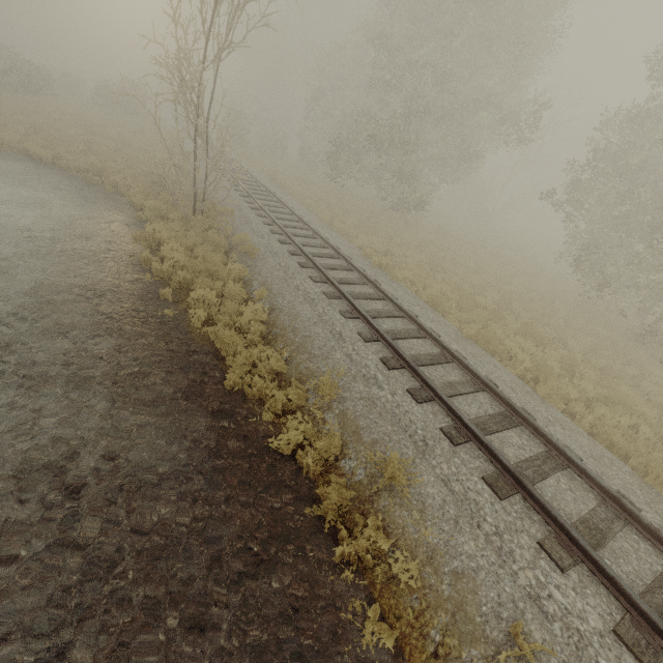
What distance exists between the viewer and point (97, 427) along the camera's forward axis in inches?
198

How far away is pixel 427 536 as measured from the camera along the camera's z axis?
14.3 ft

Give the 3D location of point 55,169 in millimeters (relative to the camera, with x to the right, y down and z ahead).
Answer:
(-11991, -7042, 14398)

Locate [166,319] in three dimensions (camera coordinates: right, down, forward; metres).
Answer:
(-3.80, -0.27, 7.62)

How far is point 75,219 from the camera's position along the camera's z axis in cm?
1084

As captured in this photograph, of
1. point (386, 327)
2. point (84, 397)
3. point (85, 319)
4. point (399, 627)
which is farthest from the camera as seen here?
point (386, 327)

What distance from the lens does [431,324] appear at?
953 centimetres

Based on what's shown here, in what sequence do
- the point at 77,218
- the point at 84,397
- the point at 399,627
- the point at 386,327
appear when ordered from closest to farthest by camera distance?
the point at 399,627 < the point at 84,397 < the point at 386,327 < the point at 77,218

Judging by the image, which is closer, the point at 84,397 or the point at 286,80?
the point at 84,397

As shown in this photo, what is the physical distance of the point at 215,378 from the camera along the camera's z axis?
6469mm

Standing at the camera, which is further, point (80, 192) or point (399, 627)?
point (80, 192)

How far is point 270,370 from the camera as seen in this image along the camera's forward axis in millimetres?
6895

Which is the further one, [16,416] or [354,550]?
[16,416]

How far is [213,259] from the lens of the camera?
962 cm

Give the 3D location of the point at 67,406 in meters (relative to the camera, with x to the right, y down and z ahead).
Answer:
(-4.12, 1.17, 5.18)

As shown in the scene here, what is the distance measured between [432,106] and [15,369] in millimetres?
20609

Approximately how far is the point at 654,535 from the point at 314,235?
12386 millimetres

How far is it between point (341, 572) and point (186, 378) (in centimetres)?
414

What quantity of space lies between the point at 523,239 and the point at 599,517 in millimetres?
32706
